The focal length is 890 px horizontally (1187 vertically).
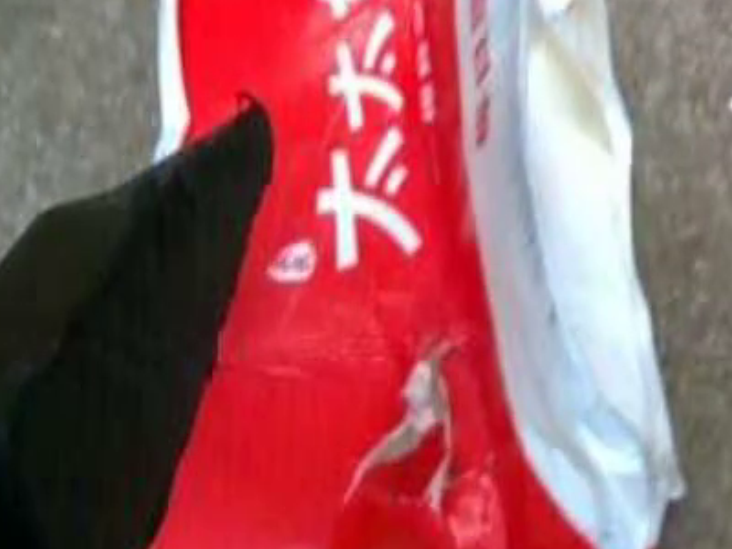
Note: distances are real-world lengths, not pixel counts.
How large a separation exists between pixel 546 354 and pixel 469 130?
0.03 m

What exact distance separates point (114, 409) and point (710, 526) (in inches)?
4.49

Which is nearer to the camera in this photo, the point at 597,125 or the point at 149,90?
the point at 597,125

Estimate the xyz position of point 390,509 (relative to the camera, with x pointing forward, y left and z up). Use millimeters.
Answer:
(142, -4, -27)

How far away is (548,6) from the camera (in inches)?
5.49

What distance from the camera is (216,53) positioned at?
0.18m

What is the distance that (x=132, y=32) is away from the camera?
0.716ft

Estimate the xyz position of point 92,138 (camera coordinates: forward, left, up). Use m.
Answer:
(0.211, 0.058, 0.023)

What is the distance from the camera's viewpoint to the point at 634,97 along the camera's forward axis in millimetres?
193

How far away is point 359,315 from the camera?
0.15m

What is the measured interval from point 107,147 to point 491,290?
10.9 cm

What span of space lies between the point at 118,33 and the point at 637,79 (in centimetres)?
12.0

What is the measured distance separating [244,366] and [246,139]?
4.2 centimetres

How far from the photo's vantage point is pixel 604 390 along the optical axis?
0.409 feet

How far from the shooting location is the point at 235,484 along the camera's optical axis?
152 millimetres

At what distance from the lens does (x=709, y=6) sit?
7.80 inches

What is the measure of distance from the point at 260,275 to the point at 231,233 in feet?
0.14

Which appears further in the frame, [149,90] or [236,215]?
[149,90]

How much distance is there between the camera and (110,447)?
94mm

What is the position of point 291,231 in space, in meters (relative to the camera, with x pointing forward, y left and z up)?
(0.165, 0.012, 0.006)
